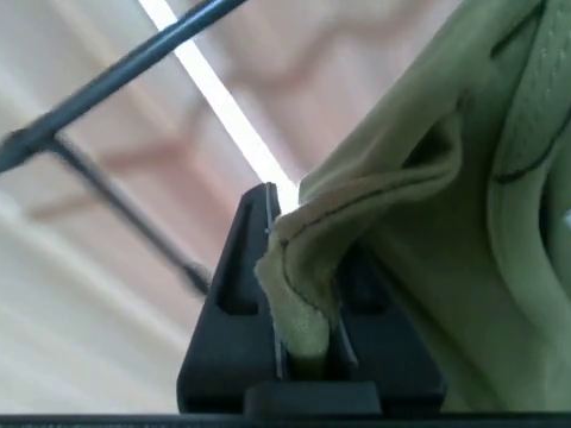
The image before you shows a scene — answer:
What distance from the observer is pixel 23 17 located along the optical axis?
1.530ft

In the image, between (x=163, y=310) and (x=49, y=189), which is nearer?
(x=49, y=189)

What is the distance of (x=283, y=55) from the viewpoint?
1.868 ft

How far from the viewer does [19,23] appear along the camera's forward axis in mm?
468

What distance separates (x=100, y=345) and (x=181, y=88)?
0.711m

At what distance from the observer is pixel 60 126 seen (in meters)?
0.403

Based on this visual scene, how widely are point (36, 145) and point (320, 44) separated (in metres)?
0.389

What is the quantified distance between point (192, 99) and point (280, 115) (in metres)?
0.134

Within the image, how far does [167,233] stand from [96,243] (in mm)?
141

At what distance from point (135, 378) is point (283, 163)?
0.808 m

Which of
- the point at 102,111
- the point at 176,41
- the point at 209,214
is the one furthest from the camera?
the point at 209,214

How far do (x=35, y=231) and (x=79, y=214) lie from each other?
0.301 feet

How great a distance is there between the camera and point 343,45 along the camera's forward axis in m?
0.538

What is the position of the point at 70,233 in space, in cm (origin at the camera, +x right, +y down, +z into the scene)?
(-39.8, 3.6, 67.9)

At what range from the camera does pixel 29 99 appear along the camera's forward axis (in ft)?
1.693

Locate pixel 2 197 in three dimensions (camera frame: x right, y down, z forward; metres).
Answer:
(-0.482, -0.027, 0.616)

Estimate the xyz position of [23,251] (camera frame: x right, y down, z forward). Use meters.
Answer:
(-0.512, 0.073, 0.709)

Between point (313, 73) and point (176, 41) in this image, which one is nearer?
point (176, 41)

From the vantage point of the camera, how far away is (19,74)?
0.497 meters

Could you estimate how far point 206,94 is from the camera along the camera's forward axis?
1.805 ft

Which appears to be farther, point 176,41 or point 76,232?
point 76,232

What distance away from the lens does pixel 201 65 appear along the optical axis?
1.700 feet

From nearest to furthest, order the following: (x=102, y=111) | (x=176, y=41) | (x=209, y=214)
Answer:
(x=176, y=41)
(x=102, y=111)
(x=209, y=214)
